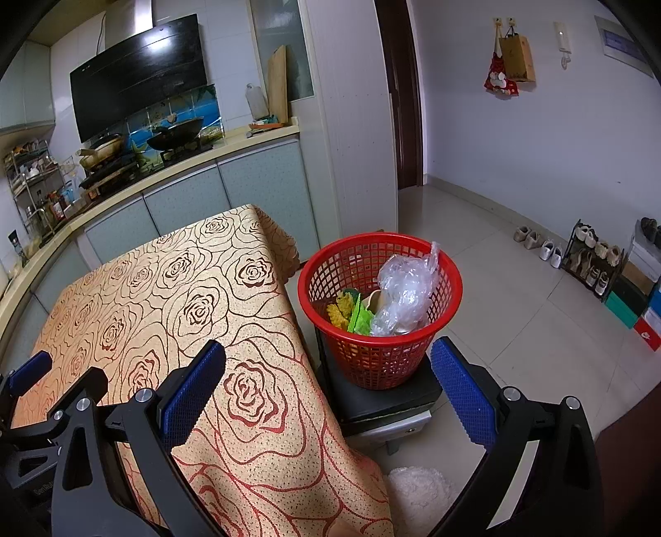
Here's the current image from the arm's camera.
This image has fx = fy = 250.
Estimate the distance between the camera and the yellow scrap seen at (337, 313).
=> roughly 36.1 centimeters
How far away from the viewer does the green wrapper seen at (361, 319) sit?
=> roughly 32.1 centimeters
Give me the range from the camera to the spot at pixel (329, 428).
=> roughly 17.1 centimeters
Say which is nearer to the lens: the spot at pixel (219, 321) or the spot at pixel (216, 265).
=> the spot at pixel (219, 321)
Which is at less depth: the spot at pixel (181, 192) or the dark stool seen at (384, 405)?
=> the dark stool seen at (384, 405)
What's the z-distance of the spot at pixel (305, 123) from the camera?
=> roughly 91.3 centimeters
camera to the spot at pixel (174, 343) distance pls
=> roughly 25.7 centimeters
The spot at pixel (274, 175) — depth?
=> roughly 107.8 centimeters
